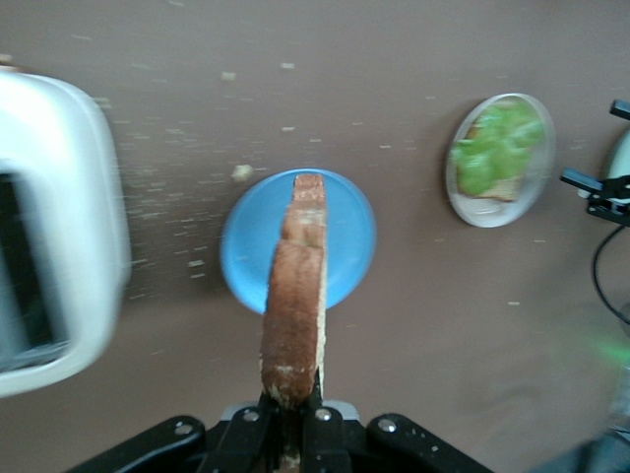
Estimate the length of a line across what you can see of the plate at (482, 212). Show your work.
Real size ≈ 21.0 cm
Edge pixels: (468, 222), (531, 96)
Apparent size = sqrt((531 - 468)^2 + (222 - 96)^2) = 141 px
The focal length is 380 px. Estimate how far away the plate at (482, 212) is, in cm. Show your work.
Depth = focal length * real size / apparent size = 380 * 21.0 / 141 = 56.6 cm
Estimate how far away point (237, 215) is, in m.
0.439
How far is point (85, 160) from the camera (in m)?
0.273
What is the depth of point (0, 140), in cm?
22.5
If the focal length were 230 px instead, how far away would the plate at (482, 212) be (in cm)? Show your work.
Depth = focal length * real size / apparent size = 230 * 21.0 / 141 = 34.3 cm
